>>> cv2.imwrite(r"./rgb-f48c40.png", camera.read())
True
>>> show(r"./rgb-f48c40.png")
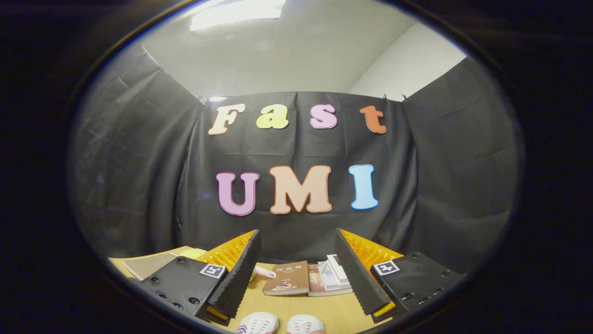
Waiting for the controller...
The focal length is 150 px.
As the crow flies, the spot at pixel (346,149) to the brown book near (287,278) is 92.5 cm.
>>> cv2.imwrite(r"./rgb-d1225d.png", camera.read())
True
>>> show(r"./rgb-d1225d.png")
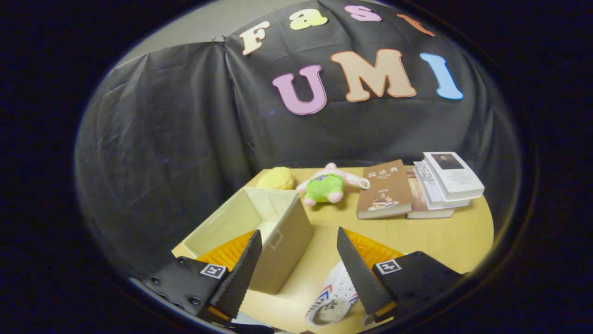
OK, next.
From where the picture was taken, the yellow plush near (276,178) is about 60.9 cm away.
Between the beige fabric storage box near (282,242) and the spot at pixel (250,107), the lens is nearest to the beige fabric storage box near (282,242).
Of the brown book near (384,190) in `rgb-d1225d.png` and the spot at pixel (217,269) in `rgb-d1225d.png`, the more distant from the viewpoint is the brown book near (384,190) in `rgb-d1225d.png`.
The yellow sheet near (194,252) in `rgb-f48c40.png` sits 49.1 cm from the camera.
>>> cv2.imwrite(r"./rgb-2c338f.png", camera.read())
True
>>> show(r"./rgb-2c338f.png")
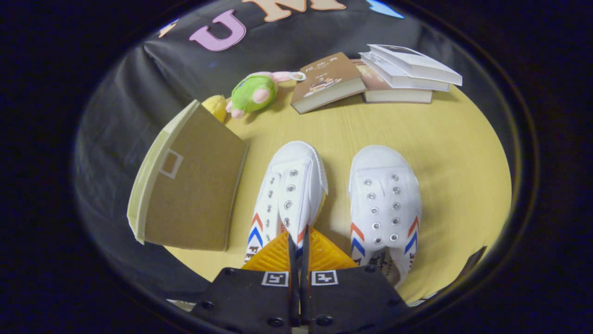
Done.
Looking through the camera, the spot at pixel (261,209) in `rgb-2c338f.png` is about 16.1 cm away.
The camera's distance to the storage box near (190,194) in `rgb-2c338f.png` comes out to 18.3 cm.
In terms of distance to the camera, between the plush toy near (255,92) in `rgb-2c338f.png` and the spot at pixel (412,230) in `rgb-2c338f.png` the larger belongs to the plush toy near (255,92) in `rgb-2c338f.png`.
